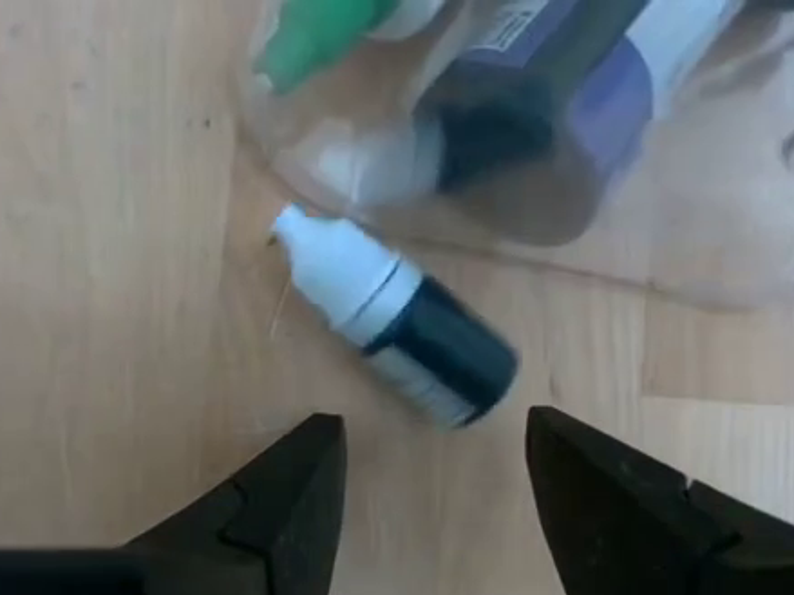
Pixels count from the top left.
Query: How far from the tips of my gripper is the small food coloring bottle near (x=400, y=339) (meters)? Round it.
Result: 0.02m
